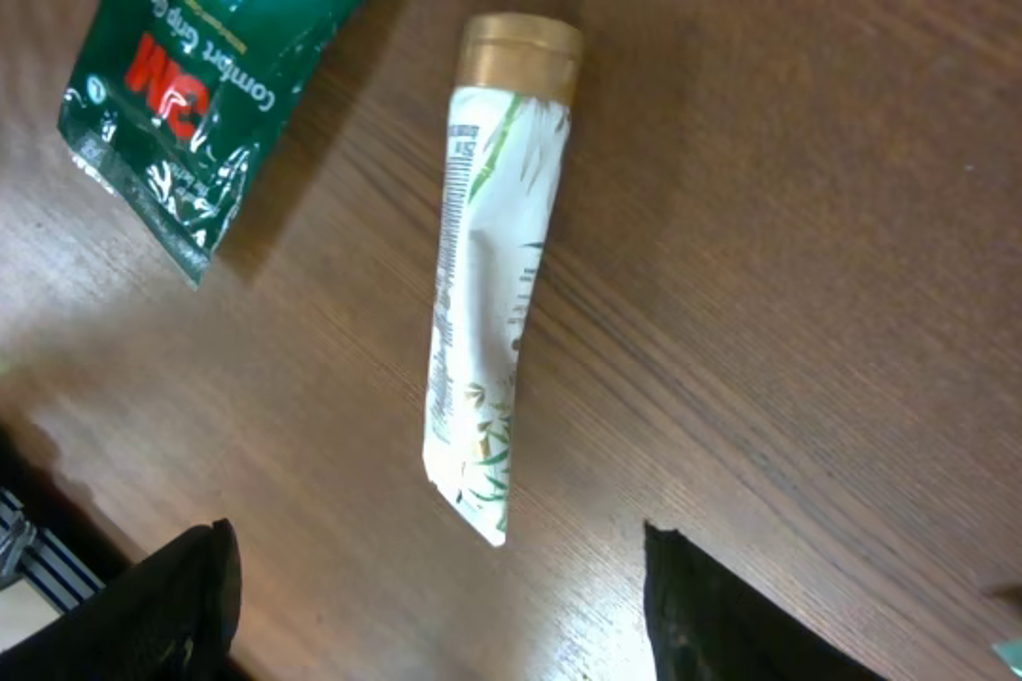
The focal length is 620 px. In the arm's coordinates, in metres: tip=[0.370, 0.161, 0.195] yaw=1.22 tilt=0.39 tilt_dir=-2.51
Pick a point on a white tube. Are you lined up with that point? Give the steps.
White tube: at (506, 135)
Spot straight below the gripper: (574, 326)
Error right in the picture ≈ -0.024 m
Error up in the picture ≈ 0.081 m
Picture right, in the arm's axes = (cos(yaw), sin(yaw)) = (cos(1.22), sin(1.22)) = (0.344, 0.939)
Picture up, in the arm's axes = (-sin(yaw), cos(yaw)) = (-0.939, 0.344)
Move = error right × picture right + error up × picture up = -0.024 × (0.344, 0.939) + 0.081 × (-0.939, 0.344) = (-0.084, 0.005) m
Goal = tip + move = (0.370, 0.161) + (-0.084, 0.005) = (0.286, 0.166) m
Distance to move = √((-0.084)² + 0.005²) = 0.084 m
Lined up (within 0.02 m)? 0.084 ≥ 0.02, so no
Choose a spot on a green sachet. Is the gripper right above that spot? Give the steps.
Green sachet: at (195, 67)
Spot straight below the gripper: (574, 326)
Error right in the picture ≈ -0.184 m
Error up in the picture ≈ 0.120 m
Picture right, in the arm's axes = (cos(yaw), sin(yaw)) = (cos(1.22), sin(1.22)) = (0.344, 0.939)
Picture up, in the arm's axes = (-sin(yaw), cos(yaw)) = (-0.939, 0.344)
Move = error right × picture right + error up × picture up = -0.184 × (0.344, 0.939) + 0.120 × (-0.939, 0.344) = (-0.176, -0.131) m
Goal = tip + move = (0.370, 0.161) + (-0.176, -0.131) = (0.194, 0.030) m
Distance to move = √((-0.176)² + (-0.131)²) = 0.219 m
Lined up (within 0.02 m)? 0.219 ≥ 0.02, so no
